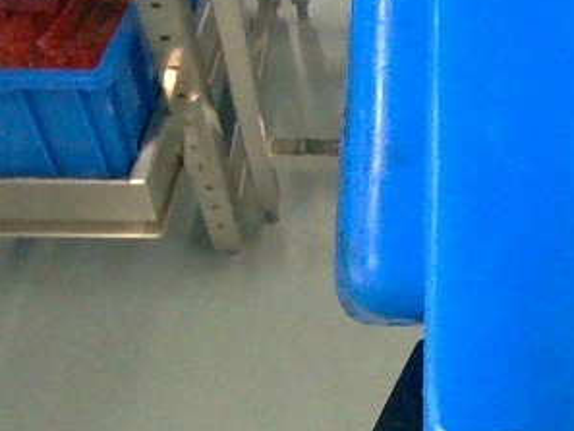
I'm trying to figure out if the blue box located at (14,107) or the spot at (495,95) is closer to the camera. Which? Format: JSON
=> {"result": "spot at (495,95)"}
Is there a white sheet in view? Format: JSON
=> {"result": false}
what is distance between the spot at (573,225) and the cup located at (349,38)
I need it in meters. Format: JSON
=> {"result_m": null}
